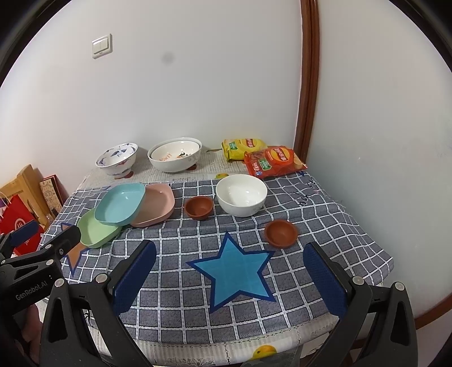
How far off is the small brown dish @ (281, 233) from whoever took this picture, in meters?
roughly 0.364 meters
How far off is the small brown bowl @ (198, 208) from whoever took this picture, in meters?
roughly 0.433 meters
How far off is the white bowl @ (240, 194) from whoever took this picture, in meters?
roughly 0.457 meters
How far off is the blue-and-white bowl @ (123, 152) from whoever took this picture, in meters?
roughly 0.613 meters
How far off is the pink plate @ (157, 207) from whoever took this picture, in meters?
roughly 0.442 meters
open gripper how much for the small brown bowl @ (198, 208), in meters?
roughly 0.070 meters
